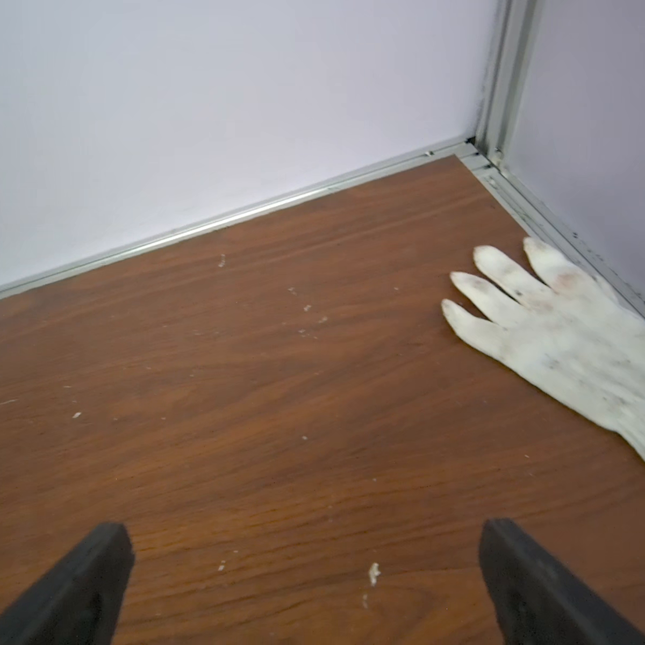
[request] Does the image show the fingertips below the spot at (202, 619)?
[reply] No.
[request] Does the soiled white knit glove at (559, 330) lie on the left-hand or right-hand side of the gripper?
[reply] Hmm, right.
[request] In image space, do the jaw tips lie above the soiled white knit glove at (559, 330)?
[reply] No.
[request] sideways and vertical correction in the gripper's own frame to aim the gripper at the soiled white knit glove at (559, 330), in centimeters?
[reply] Move 21.4 centimeters right and 4.5 centimeters down.
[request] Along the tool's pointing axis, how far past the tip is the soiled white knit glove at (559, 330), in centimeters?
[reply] That'd be 19.4 centimeters.
